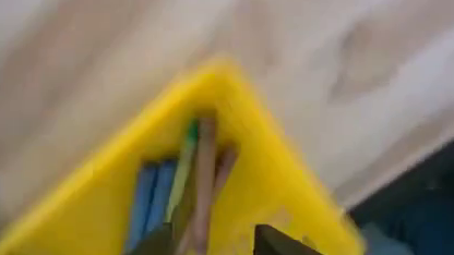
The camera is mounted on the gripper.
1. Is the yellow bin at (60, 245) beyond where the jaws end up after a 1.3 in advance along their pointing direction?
Yes.
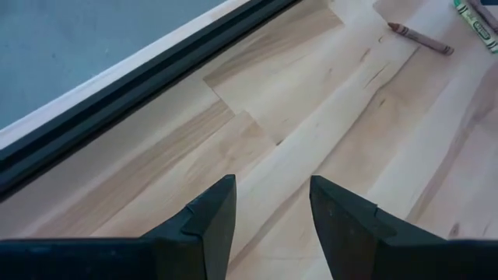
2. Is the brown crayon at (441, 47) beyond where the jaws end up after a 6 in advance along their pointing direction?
Yes.
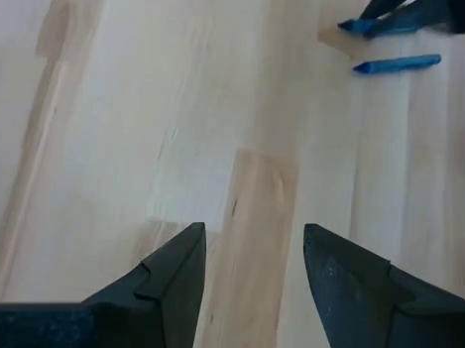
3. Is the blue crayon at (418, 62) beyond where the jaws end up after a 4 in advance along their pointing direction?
Yes.
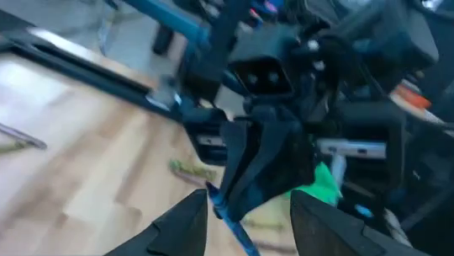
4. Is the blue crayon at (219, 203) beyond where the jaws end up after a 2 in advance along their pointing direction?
Yes.
